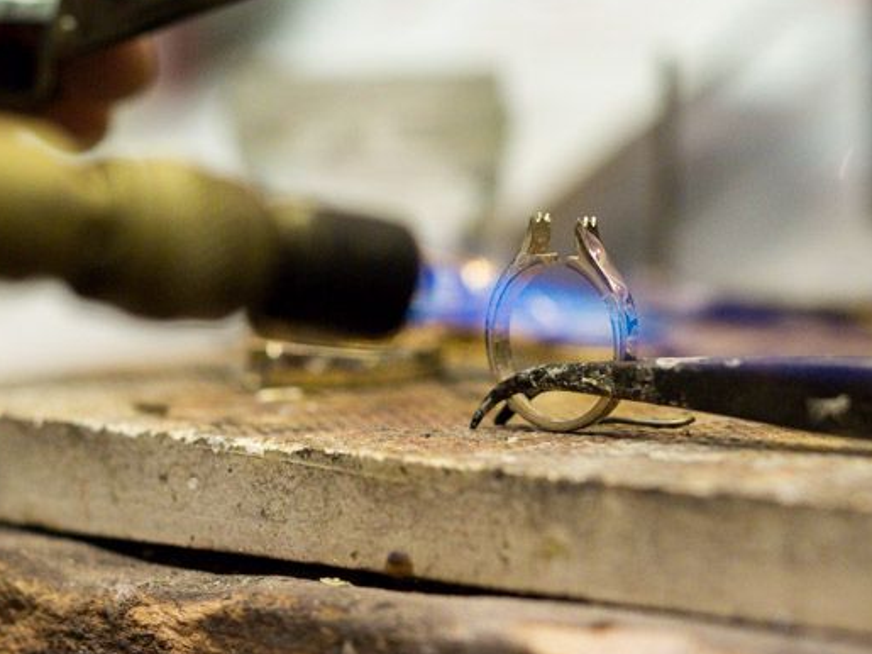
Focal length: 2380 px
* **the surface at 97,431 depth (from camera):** 273 mm
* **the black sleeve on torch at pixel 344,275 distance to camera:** 297 mm
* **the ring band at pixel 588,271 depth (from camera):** 273 mm
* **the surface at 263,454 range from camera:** 259 mm
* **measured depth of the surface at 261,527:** 261 mm
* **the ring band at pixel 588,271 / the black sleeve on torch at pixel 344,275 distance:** 38 mm
